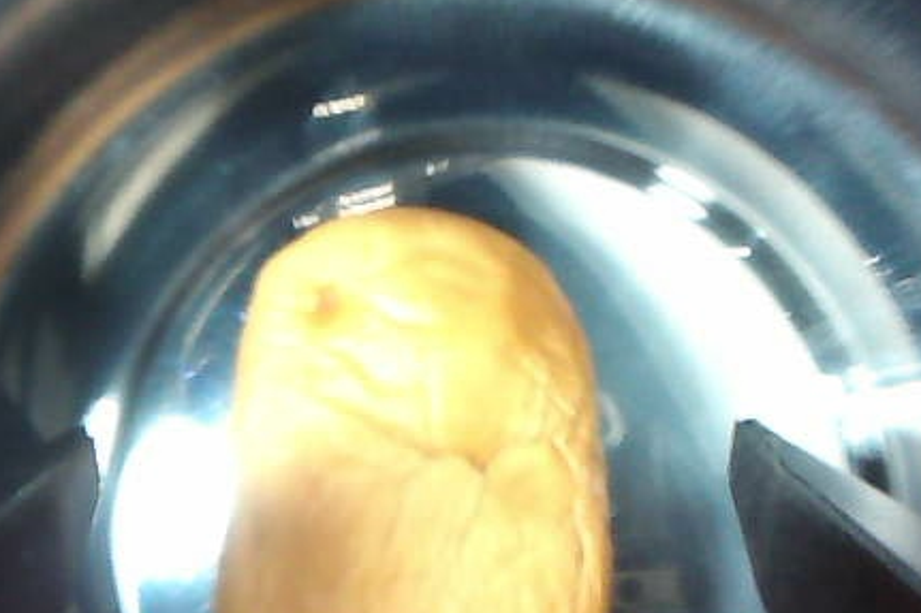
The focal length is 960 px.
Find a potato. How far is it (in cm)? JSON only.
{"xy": [413, 590], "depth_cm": 10.5}
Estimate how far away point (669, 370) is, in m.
0.173
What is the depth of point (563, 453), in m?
0.112
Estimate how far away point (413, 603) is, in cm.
10.5
